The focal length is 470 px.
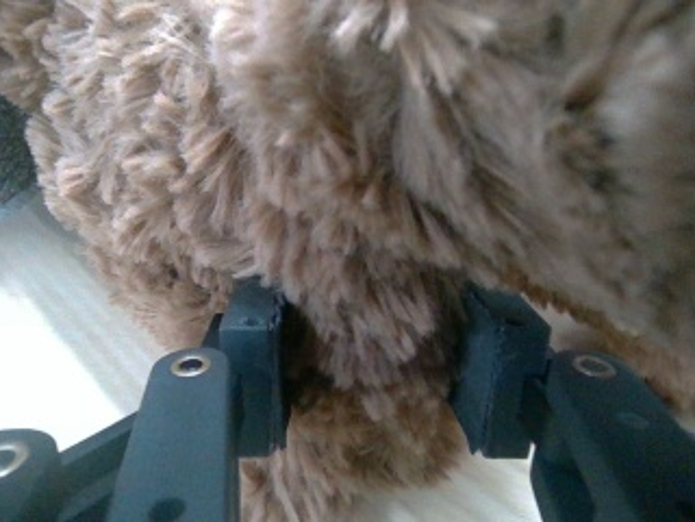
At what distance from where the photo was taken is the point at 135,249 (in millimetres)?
115

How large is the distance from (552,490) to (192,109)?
0.09 meters

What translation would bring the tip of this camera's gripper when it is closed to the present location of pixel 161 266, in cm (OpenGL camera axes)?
(-4.9, 0.5, -0.2)

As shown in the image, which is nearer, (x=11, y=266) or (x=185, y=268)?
(x=185, y=268)

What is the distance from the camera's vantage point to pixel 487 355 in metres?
0.08

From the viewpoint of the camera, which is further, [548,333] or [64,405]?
[64,405]

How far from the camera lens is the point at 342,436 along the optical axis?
8.9 cm

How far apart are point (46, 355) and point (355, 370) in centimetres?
12.2

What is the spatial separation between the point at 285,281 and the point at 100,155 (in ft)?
0.21

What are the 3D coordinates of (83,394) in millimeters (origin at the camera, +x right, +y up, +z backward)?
(-82, -42, -143)

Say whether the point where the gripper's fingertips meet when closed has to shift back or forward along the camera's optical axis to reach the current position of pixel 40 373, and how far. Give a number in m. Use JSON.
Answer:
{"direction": "forward", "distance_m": 0.035}

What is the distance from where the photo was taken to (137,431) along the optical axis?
5.7 cm

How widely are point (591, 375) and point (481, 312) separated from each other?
0.02m

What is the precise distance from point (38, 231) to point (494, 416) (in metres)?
0.20

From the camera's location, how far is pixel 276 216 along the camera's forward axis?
0.08 m

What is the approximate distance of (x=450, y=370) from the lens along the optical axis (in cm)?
8.8

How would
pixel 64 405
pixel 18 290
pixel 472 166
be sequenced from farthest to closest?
pixel 18 290
pixel 64 405
pixel 472 166

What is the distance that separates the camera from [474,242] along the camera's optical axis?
0.07 metres

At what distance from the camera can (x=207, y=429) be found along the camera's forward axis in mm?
57

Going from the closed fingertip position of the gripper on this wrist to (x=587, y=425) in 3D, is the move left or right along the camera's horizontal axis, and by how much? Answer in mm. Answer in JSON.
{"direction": "right", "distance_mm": 27}

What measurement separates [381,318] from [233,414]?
32 mm

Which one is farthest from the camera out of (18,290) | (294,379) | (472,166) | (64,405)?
(18,290)

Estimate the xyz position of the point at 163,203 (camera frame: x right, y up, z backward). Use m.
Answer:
(-0.040, 0.013, -0.100)

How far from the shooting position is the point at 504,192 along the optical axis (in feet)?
0.21

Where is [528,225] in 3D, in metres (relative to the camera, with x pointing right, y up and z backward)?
(0.024, 0.005, -0.063)

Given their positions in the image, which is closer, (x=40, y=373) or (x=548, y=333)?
(x=548, y=333)

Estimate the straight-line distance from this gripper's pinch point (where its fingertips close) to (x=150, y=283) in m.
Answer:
0.05
